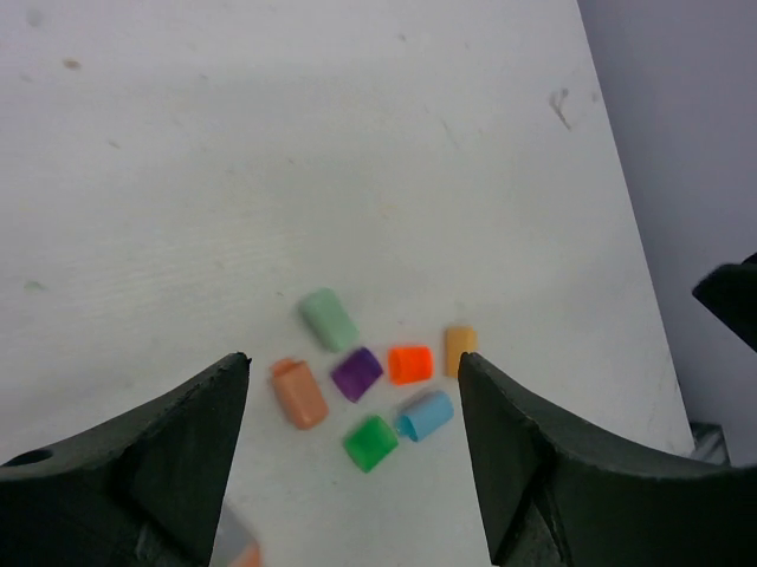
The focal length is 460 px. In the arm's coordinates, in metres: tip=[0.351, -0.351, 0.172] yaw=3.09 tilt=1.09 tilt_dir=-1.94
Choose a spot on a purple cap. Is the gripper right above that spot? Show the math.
Purple cap: at (356, 375)
Going straight down, the gripper lands at: (235, 360)
Error right in the picture ~ 0.081 m
Error up in the picture ~ -0.010 m
Picture right, in the arm's axes = (cos(yaw), sin(yaw)) = (cos(3.09), sin(3.09)) = (-0.999, 0.052)
Picture up, in the arm's axes = (-sin(yaw), cos(yaw)) = (-0.052, -0.999)
Move = error right * picture right + error up * picture up = 0.081 * (-0.999, 0.052) + (-0.010) * (-0.052, -0.999) = (-0.080, 0.014) m
New position = tip + move = (0.351, -0.351) + (-0.080, 0.014) = (0.271, -0.337) m
Distance to move = sqrt((-0.080)**2 + 0.014**2) = 0.081 m
Lined up (within 0.02 m)? 0.081 >= 0.02, so no
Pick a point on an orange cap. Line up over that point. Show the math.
Orange cap: at (411, 363)
Going straight down, the gripper lands at: (235, 360)
Error right in the picture ~ 0.124 m
Error up in the picture ~ -0.002 m
Picture right, in the arm's axes = (cos(yaw), sin(yaw)) = (cos(3.09), sin(3.09)) = (-0.999, 0.052)
Picture up, in the arm's axes = (-sin(yaw), cos(yaw)) = (-0.052, -0.999)
Move = error right * picture right + error up * picture up = 0.124 * (-0.999, 0.052) + (-0.002) * (-0.052, -0.999) = (-0.124, 0.008) m
New position = tip + move = (0.351, -0.351) + (-0.124, 0.008) = (0.227, -0.343) m
Distance to move = sqrt((-0.124)**2 + 0.008**2) = 0.124 m
Lined up to begin with (within 0.02 m)? 0.124 >= 0.02, so no
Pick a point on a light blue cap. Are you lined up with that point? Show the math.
Light blue cap: at (429, 412)
Going straight down, the gripper lands at: (235, 360)
Error right in the picture ~ 0.140 m
Error up in the picture ~ -0.038 m
Picture right, in the arm's axes = (cos(yaw), sin(yaw)) = (cos(3.09), sin(3.09)) = (-0.999, 0.052)
Picture up, in the arm's axes = (-sin(yaw), cos(yaw)) = (-0.052, -0.999)
Move = error right * picture right + error up * picture up = 0.140 * (-0.999, 0.052) + (-0.038) * (-0.052, -0.999) = (-0.138, 0.045) m
New position = tip + move = (0.351, -0.351) + (-0.138, 0.045) = (0.213, -0.306) m
Distance to move = sqrt((-0.138)**2 + 0.045**2) = 0.145 m
Lined up (within 0.02 m)? 0.145 >= 0.02, so no
